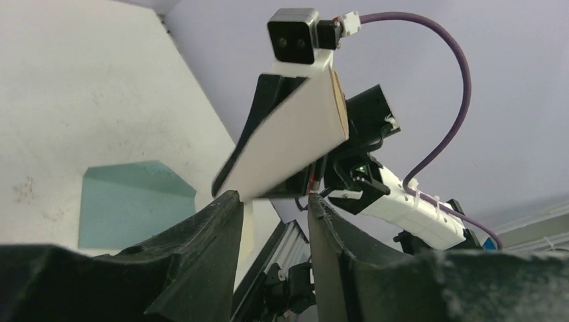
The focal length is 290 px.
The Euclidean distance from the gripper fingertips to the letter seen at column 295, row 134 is 7 centimeters.
